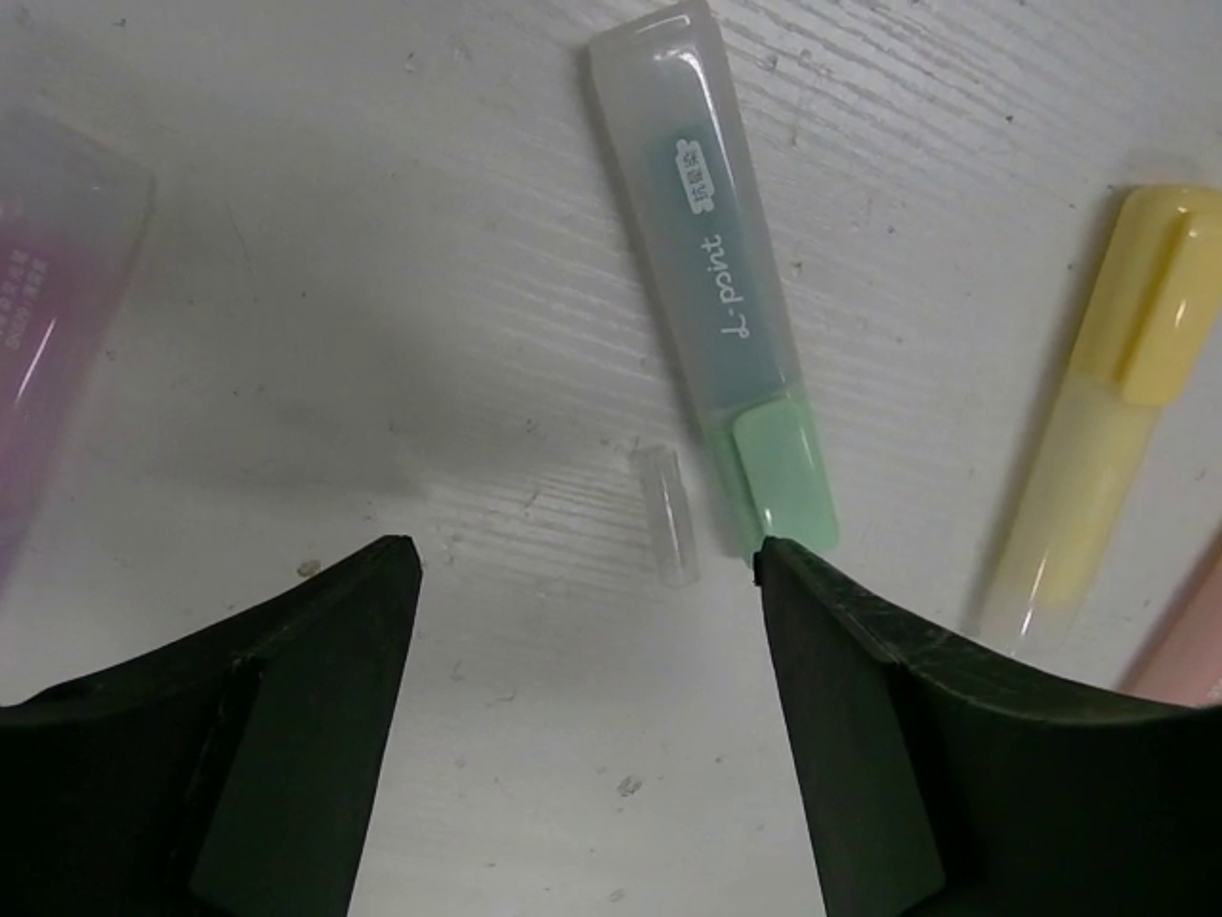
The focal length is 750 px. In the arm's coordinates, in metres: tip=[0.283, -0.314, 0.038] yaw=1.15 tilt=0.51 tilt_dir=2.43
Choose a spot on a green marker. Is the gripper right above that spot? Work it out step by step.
Green marker: at (715, 325)
Going straight down, the gripper lands at: (575, 502)
Offset right in the image ≈ 0.029 m
Offset up in the image ≈ 0.041 m
Image right, in the arm's axes = (cos(yaw), sin(yaw)) = (cos(1.15), sin(1.15)) = (0.408, 0.913)
Image up, in the arm's axes = (-sin(yaw), cos(yaw)) = (-0.913, 0.408)
Move = offset right * image right + offset up * image up = 0.029 * (0.408, 0.913) + 0.041 * (-0.913, 0.408) = (-0.026, 0.043) m
Target = tip + move = (0.283, -0.314) + (-0.026, 0.043) = (0.257, -0.271) m
Distance to move = sqrt((-0.026)^2 + 0.043^2) = 0.050 m
Lined up (within 0.02 m)? 0.050 >= 0.02, so no
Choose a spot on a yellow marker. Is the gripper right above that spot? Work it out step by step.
Yellow marker: at (1108, 440)
Going straight down, the gripper lands at: (575, 502)
Offset right in the image ≈ 0.122 m
Offset up in the image ≈ 0.012 m
Image right, in the arm's axes = (cos(yaw), sin(yaw)) = (cos(1.15), sin(1.15)) = (0.408, 0.913)
Image up, in the arm's axes = (-sin(yaw), cos(yaw)) = (-0.913, 0.408)
Move = offset right * image right + offset up * image up = 0.122 * (0.408, 0.913) + 0.012 * (-0.913, 0.408) = (0.039, 0.116) m
Target = tip + move = (0.283, -0.314) + (0.039, 0.116) = (0.322, -0.198) m
Distance to move = sqrt(0.039^2 + 0.116^2) = 0.122 m
Lined up (within 0.02 m)? 0.122 >= 0.02, so no
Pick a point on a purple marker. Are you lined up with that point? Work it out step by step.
Purple marker: at (48, 287)
Going straight down, the gripper lands at: (575, 502)
Offset right in the image ≈ -0.092 m
Offset up in the image ≈ 0.053 m
Image right, in the arm's axes = (cos(yaw), sin(yaw)) = (cos(1.15), sin(1.15)) = (0.408, 0.913)
Image up, in the arm's axes = (-sin(yaw), cos(yaw)) = (-0.913, 0.408)
Move = offset right * image right + offset up * image up = -0.092 * (0.408, 0.913) + 0.053 * (-0.913, 0.408) = (-0.086, -0.062) m
Target = tip + move = (0.283, -0.314) + (-0.086, -0.062) = (0.197, -0.376) m
Distance to move = sqrt((-0.086)^2 + (-0.062)^2) = 0.106 m
Lined up (within 0.02 m)? 0.106 >= 0.02, so no
